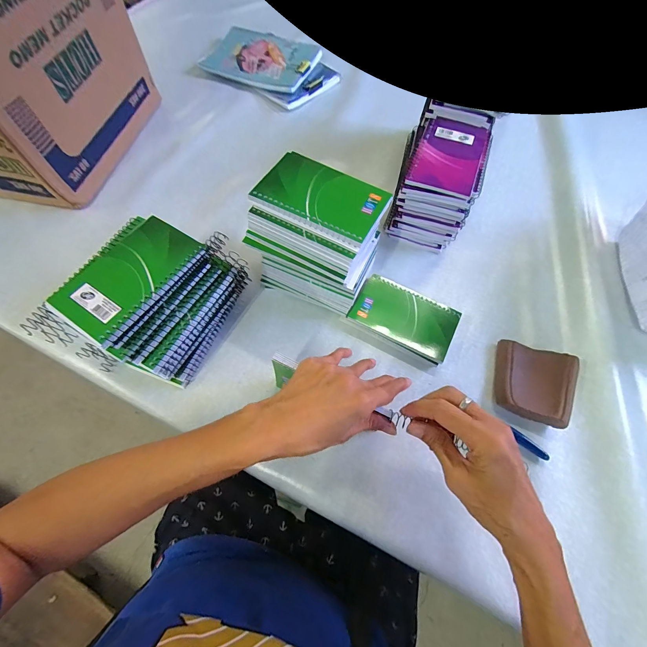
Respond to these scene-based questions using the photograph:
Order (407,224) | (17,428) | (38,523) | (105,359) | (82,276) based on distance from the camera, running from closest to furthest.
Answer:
(38,523) → (82,276) → (105,359) → (407,224) → (17,428)

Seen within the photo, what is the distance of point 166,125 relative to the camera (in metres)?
0.60

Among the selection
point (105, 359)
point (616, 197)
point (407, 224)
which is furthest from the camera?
point (616, 197)

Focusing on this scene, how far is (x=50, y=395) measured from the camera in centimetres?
123.5

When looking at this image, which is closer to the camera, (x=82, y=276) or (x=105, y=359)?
(x=82, y=276)

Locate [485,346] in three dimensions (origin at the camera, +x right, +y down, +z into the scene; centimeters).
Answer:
(21.3, 3.0, 41.4)

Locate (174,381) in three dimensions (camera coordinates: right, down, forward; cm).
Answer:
(-17.5, 6.8, 36.9)

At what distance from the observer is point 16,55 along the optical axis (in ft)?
1.20

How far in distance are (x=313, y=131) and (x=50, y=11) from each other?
385 mm

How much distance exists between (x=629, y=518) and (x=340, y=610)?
1.073 ft

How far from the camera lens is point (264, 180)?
33.6cm

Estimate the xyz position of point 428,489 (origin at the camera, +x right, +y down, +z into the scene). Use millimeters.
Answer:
(111, 177, 334)

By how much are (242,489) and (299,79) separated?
76.8cm

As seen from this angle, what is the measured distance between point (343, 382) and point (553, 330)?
0.32 metres

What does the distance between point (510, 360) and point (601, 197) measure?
391 mm

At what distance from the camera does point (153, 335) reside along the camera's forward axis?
312mm

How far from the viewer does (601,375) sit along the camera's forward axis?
1.283 feet

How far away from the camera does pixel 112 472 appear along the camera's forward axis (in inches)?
9.60

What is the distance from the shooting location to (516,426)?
1.227ft

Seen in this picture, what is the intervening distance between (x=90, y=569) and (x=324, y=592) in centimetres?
95.9

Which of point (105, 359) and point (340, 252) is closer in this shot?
point (340, 252)

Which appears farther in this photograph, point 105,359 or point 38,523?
point 105,359

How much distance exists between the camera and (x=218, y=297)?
357mm
